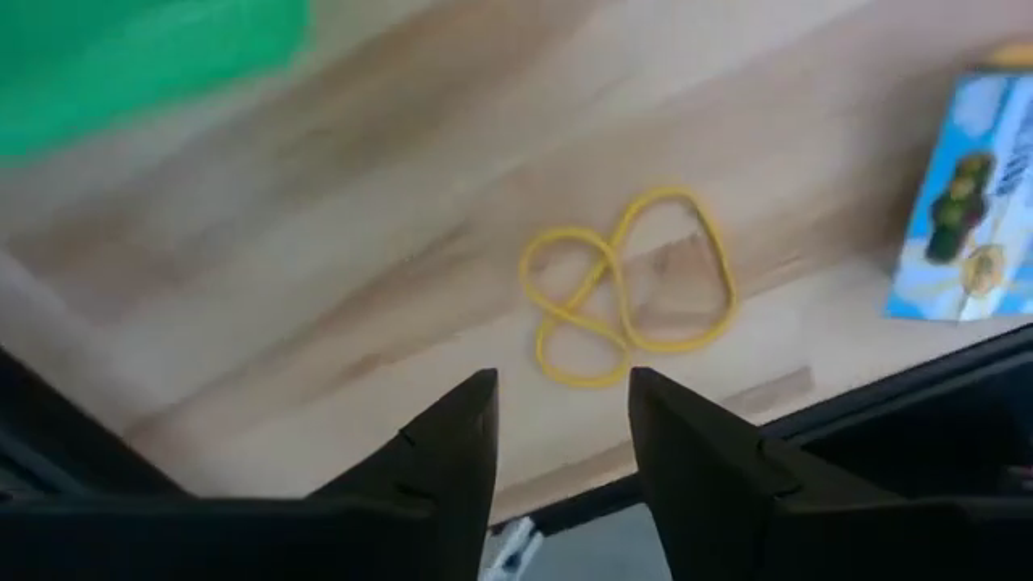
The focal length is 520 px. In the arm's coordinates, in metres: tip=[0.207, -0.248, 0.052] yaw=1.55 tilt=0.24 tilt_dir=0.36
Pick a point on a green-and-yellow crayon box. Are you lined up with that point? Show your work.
Green-and-yellow crayon box: pixel (980, 204)
Going straight down, the gripper lands at: (536, 248)
Offset right in the image ≈ 0.118 m
Offset up in the image ≈ 0.020 m
Image right, in the arm's axes = (cos(yaw), sin(yaw)) = (cos(1.55), sin(1.55)) = (0.021, 1.000)
Image up, in the arm's axes = (-sin(yaw), cos(yaw)) = (-1.000, 0.021)
Move = offset right · image right + offset up · image up = 0.118 · (0.021, 1.000) + 0.020 · (-1.000, 0.021) = (-0.018, 0.118) m
Target = tip + move = (0.207, -0.248) + (-0.018, 0.118) = (0.189, -0.130) m
Distance to move = √((-0.018)² + 0.118²) = 0.119 m
Lined up (within 0.02 m)? 0.119 ≥ 0.02, so no
